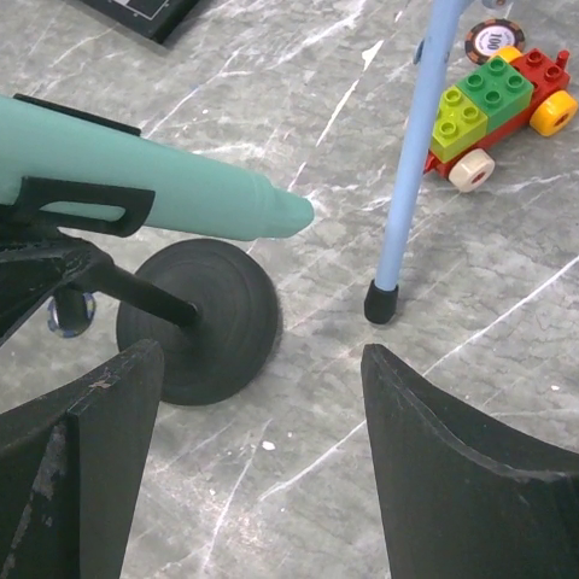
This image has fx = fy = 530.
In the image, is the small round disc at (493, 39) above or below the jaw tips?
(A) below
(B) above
(B) above
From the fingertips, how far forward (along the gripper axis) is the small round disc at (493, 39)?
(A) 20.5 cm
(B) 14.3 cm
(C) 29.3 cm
(C) 29.3 cm
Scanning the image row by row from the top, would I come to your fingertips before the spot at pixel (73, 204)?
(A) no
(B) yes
(A) no
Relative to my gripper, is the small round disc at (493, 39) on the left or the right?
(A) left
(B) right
(B) right
